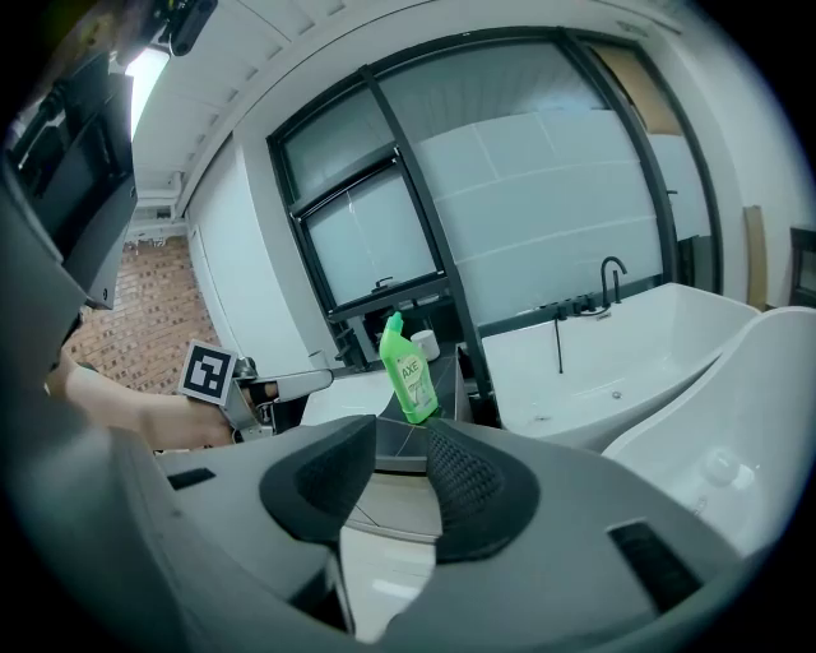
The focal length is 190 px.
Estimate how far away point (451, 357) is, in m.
0.63
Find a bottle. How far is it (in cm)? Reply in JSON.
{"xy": [409, 374], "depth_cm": 37.3}
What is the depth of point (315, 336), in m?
1.24
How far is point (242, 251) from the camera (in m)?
1.06
